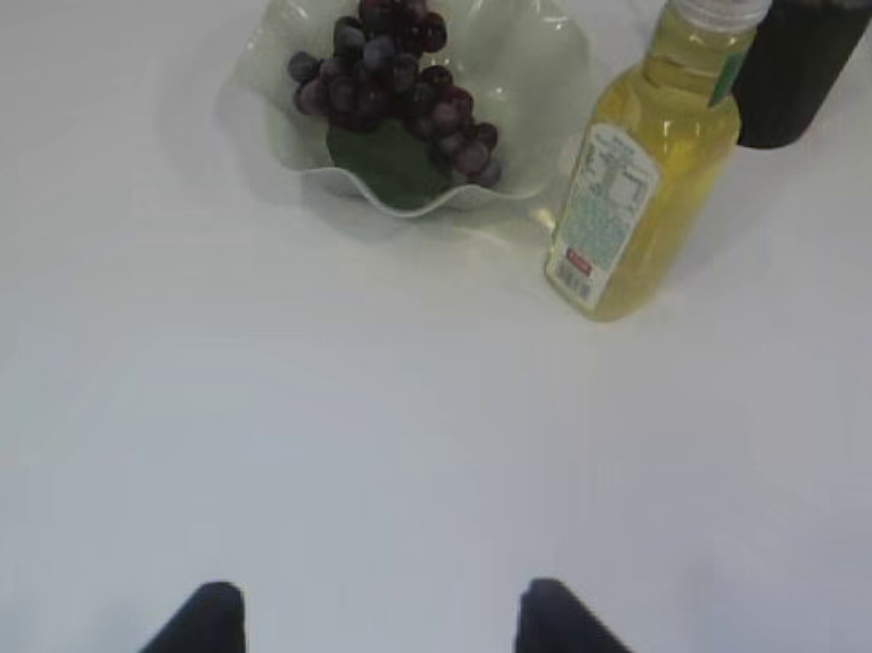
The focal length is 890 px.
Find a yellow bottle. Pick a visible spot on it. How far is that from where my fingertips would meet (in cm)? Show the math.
Where the fingertips would meet: pixel (380, 642), depth: about 12.0 cm
Yellow bottle: pixel (665, 122), depth: about 40.1 cm
Forward = object depth - fingertip depth = 40.1 - 12.0 = 28.1 cm
Right of the fingertips: about 13.2 cm
Down from the fingertips: about -15.8 cm
Straight-line distance = sqrt(forward^2 + right^2 + down^2) = sqrt(28.1^2 + 13.2^2 + (-15.8)^2) = 34.8 cm
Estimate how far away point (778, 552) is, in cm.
44.8
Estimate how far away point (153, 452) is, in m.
0.468
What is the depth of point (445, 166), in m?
0.520
